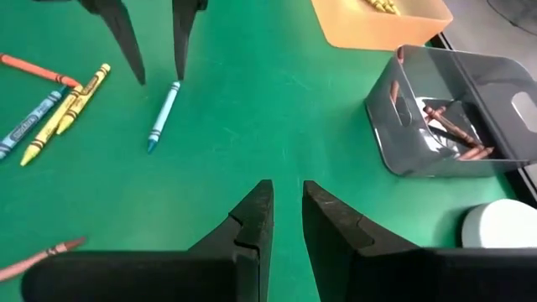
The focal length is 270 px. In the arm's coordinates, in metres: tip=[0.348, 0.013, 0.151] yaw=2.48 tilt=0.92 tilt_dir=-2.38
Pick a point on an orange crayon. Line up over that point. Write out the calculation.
Orange crayon: at (38, 69)
Where the gripper would land: (246, 259)
Offset right in the image: about -0.221 m
Offset up in the image: about 0.170 m
Image right, in the arm's axes = (cos(yaw), sin(yaw)) = (cos(2.48), sin(2.48)) = (-0.789, 0.614)
Image up, in the arm's axes = (-sin(yaw), cos(yaw)) = (-0.614, -0.789)
Move = offset right * image right + offset up * image up = -0.221 * (-0.789, 0.614) + 0.170 * (-0.614, -0.789) = (0.070, -0.270) m
Target = tip + move = (0.348, 0.013) + (0.070, -0.270) = (0.418, -0.257) m
Distance to move = sqrt(0.070^2 + (-0.270)^2) = 0.279 m
Lined up before the move (within 0.02 m)? 0.279 >= 0.02, so no
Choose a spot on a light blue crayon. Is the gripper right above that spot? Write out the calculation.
Light blue crayon: at (164, 115)
Where the gripper would land: (246, 259)
Offset right in the image: about -0.092 m
Offset up in the image: about 0.135 m
Image right, in the arm's axes = (cos(yaw), sin(yaw)) = (cos(2.48), sin(2.48)) = (-0.789, 0.614)
Image up, in the arm's axes = (-sin(yaw), cos(yaw)) = (-0.614, -0.789)
Move = offset right * image right + offset up * image up = -0.092 * (-0.789, 0.614) + 0.135 * (-0.614, -0.789) = (-0.010, -0.163) m
Target = tip + move = (0.348, 0.013) + (-0.010, -0.163) = (0.338, -0.150) m
Distance to move = sqrt((-0.010)^2 + (-0.163)^2) = 0.163 m
Lined up (within 0.02 m)? 0.163 >= 0.02, so no
